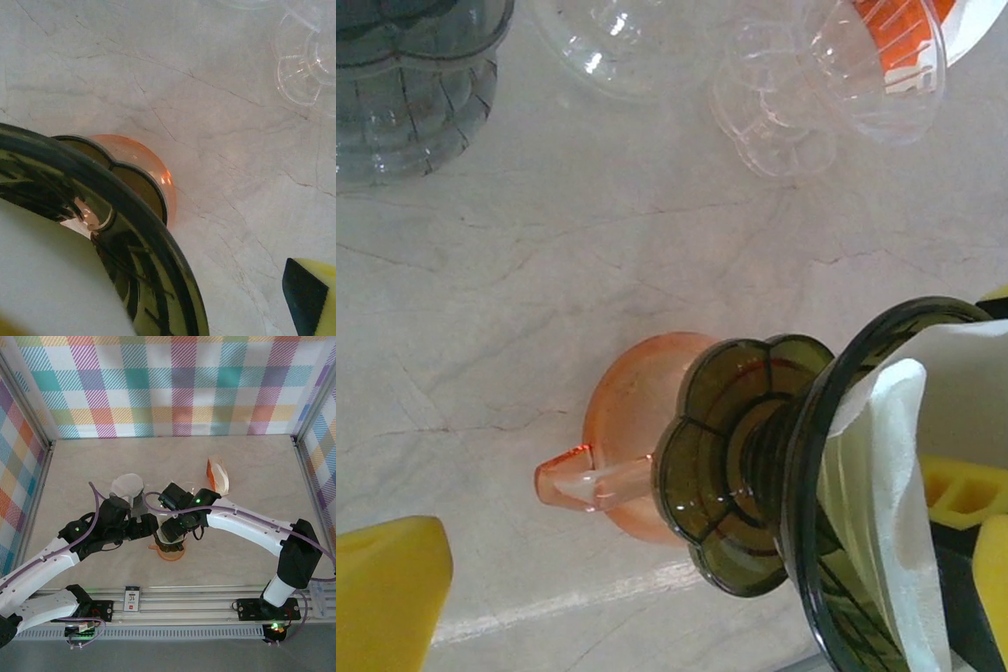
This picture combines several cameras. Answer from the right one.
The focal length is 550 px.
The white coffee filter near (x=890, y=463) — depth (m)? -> about 0.102 m
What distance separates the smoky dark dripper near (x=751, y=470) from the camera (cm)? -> about 18.5 cm
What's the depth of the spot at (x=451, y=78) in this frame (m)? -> about 0.196 m
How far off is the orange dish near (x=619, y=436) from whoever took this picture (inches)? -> about 10.4 in
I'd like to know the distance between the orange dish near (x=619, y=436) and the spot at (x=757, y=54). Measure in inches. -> about 7.8 in
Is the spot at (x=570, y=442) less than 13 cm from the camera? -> no
